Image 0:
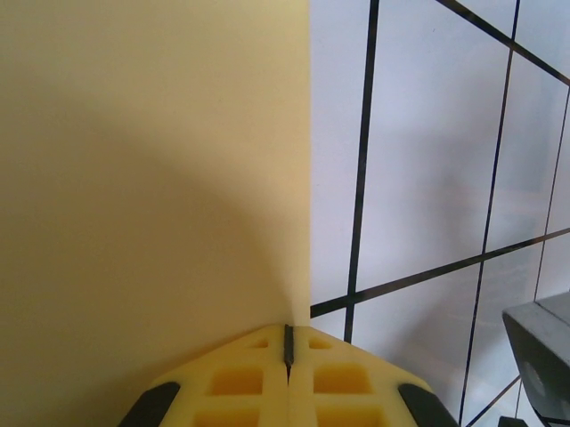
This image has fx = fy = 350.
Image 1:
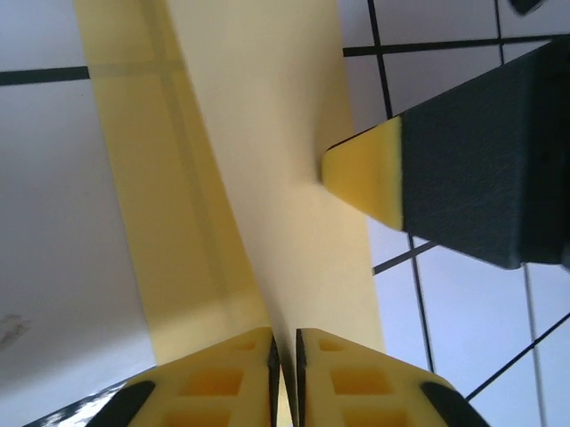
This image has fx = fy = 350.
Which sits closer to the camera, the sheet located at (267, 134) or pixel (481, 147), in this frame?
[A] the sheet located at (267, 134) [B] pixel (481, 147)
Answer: B
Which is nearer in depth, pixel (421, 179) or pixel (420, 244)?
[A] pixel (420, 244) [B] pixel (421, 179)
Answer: B
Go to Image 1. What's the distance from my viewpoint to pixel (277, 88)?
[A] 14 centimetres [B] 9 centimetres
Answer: A
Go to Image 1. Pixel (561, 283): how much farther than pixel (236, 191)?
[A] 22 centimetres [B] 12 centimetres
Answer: B
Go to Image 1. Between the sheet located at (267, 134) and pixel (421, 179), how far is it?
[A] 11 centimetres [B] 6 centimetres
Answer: B
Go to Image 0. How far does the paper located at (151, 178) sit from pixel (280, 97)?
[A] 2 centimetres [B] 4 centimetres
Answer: B
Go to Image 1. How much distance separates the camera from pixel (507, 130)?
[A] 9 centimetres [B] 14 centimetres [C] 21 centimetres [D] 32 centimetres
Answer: A
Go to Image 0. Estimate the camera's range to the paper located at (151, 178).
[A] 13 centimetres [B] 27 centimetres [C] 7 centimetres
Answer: C
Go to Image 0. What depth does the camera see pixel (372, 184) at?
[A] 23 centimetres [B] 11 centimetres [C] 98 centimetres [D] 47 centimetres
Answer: B
